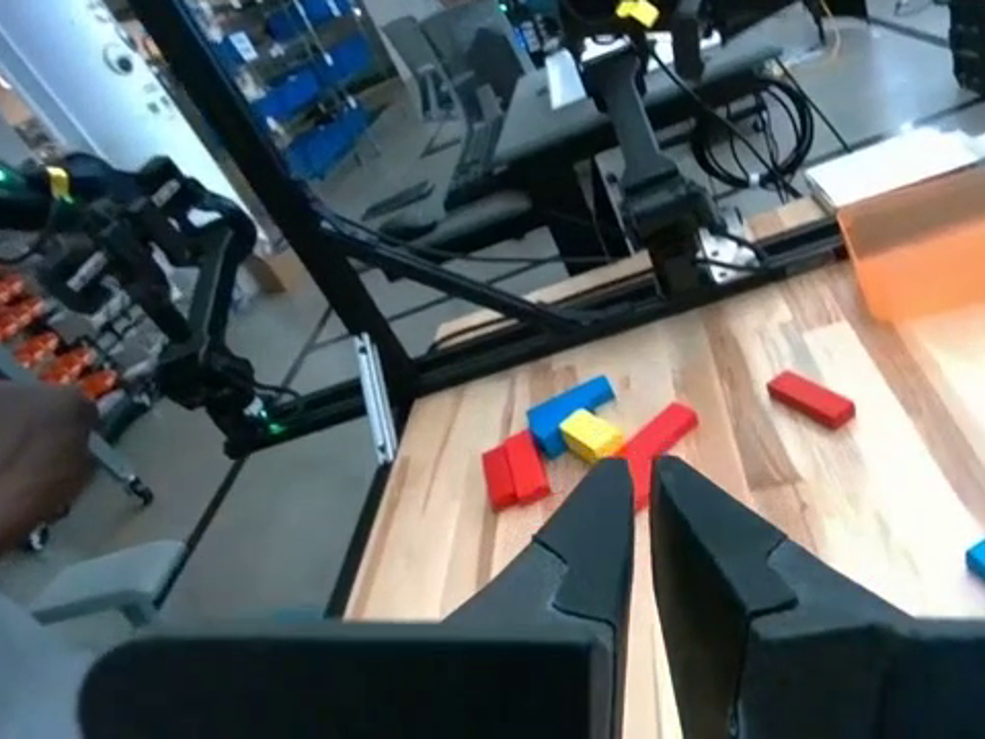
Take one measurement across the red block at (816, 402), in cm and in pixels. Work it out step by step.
Real size ≈ 7.4 cm
Endpoints: (772, 380), (848, 418)
Apparent size = √((848 − 772)² + (418 − 380)²) = 85 px
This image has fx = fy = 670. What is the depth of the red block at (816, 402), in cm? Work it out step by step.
Distance = focal length × real size ÷ apparent size = 670 × 7.4 ÷ 85 = 58.3 cm
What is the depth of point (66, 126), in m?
3.45
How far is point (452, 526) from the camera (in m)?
0.61
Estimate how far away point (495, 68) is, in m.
3.14
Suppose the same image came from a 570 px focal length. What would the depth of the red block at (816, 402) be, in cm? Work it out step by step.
Distance = focal length × real size ÷ apparent size = 570 × 7.4 ÷ 85 = 49.6 cm
